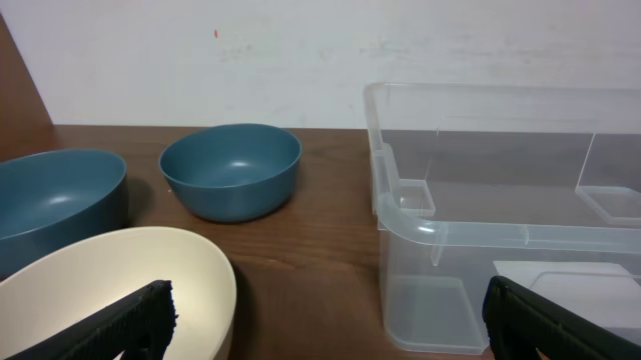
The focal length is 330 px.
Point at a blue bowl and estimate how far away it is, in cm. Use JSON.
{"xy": [227, 165], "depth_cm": 46.8}
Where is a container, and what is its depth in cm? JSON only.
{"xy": [506, 164], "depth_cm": 42.1}
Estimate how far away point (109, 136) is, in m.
0.579
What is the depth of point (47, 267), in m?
0.243
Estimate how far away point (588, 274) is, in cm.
17.9
